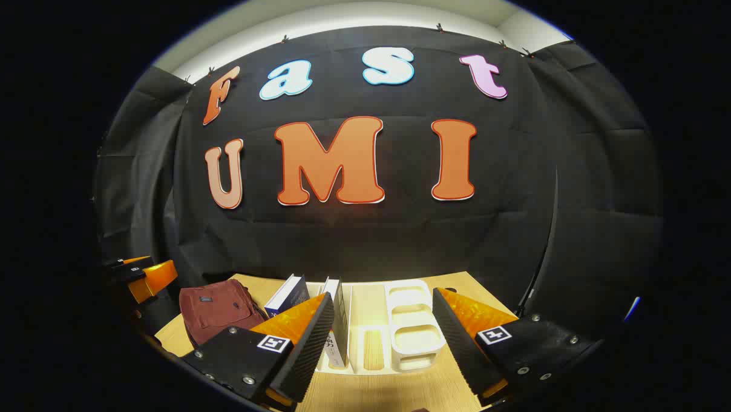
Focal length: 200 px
**What is the distance between the camera and the white bookshelf at (x=409, y=331)? A rough figure will do.**
Close to 29 centimeters.

**What is the distance between the camera and the spot at (x=317, y=85)? A rough figure will do.**
Close to 51 centimeters.

**What is the distance between the camera and the spot at (x=356, y=172)? A rough figure will do.**
Close to 58 centimeters.

**What is the distance between the camera and the spot at (x=220, y=232)? A rough figure will do.**
Close to 68 centimeters.

**What is the distance between the camera and the spot at (x=240, y=246)? A rough figure will do.**
Close to 70 centimeters.

**What is the distance between the camera and the spot at (x=277, y=220)? A rough figure will do.**
Close to 65 centimeters.

**i need the depth for the spot at (x=513, y=209)
A rough figure will do.**
Approximately 60 centimeters.

